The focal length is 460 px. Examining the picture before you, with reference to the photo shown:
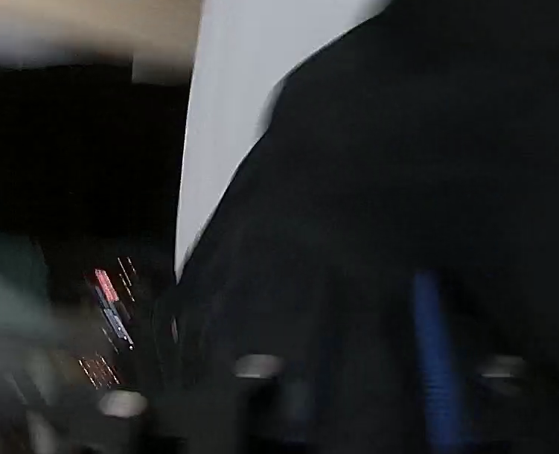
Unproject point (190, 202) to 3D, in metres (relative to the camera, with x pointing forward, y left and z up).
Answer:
(0.503, 0.099, 0.024)

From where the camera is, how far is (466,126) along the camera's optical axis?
5.12 inches

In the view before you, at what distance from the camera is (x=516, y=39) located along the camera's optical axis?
0.387ft

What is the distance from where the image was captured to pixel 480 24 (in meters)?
0.130

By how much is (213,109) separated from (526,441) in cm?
44.7

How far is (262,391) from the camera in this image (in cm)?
8.4

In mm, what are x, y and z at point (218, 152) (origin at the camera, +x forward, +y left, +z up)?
(422, 57, 67)

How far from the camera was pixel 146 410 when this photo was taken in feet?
0.265

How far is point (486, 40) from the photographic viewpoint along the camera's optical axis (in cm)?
12.8

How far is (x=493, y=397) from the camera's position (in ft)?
0.249

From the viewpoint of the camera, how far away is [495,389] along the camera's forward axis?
7.8 centimetres

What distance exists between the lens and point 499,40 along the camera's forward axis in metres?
0.124

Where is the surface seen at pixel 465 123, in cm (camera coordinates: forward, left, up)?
(13.0, -5.7, 3.1)
